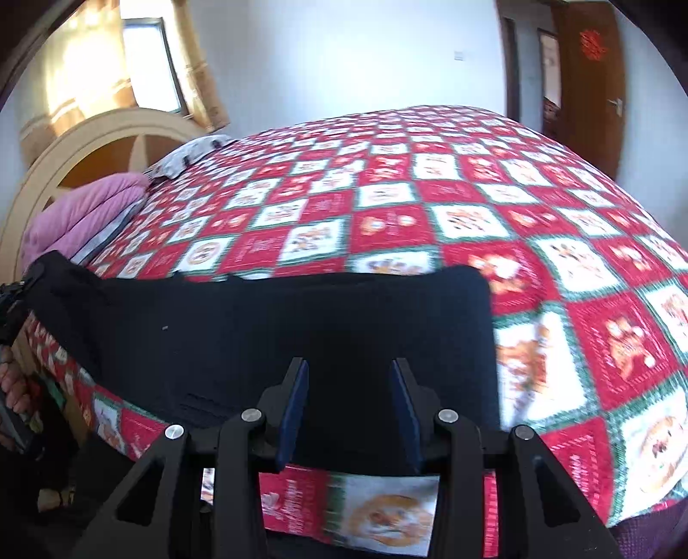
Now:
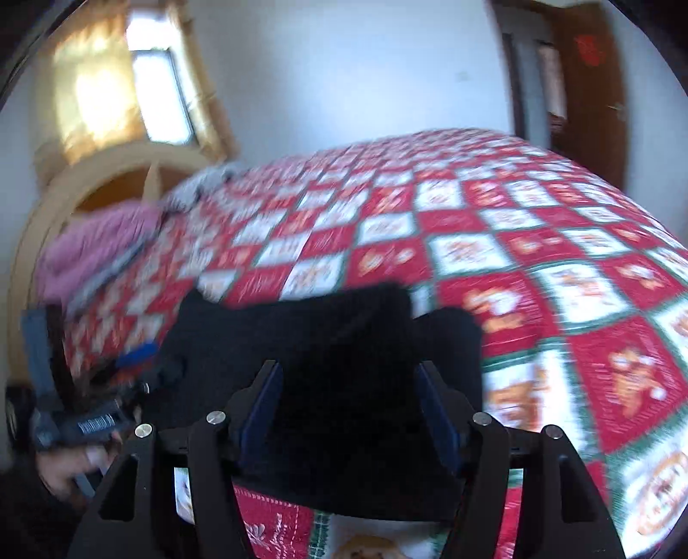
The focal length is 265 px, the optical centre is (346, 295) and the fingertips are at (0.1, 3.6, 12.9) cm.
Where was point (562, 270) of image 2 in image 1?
[558, 244]
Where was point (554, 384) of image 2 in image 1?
[556, 344]
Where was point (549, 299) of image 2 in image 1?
[547, 267]
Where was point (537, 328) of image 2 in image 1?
[538, 293]
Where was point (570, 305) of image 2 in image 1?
[567, 275]
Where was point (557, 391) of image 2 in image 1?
[559, 350]
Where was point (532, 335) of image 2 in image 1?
[534, 299]
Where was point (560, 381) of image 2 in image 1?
[561, 342]
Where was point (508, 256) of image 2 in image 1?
[507, 227]
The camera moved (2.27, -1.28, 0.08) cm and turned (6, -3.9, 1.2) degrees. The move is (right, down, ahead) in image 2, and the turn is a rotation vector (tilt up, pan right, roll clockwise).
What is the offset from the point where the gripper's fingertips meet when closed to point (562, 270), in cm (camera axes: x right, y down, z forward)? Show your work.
In image 1: (558, 244)
Lens distortion: too large to triangulate
Depth ≈ 19.7 cm
Right of the camera ≈ 21.4 cm
Down from the camera ≈ -2.5 cm
Offset = (right, down, depth) - fingertips = (21.4, -2.5, 19.7) - (0.1, 3.6, 12.9) = (21.3, -6.1, 6.8) cm
Between the fingers? no
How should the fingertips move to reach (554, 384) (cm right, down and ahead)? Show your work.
In image 1: (556, 344)
Lens distortion: too large to triangulate
Depth ≈ 12.6 cm
Right of the camera ≈ 13.6 cm
Down from the camera ≈ 5.8 cm
Offset = (right, down, depth) - fingertips = (13.6, 5.8, 12.6) - (0.1, 3.6, 12.9) = (13.5, 2.2, -0.3) cm
Between the fingers? no
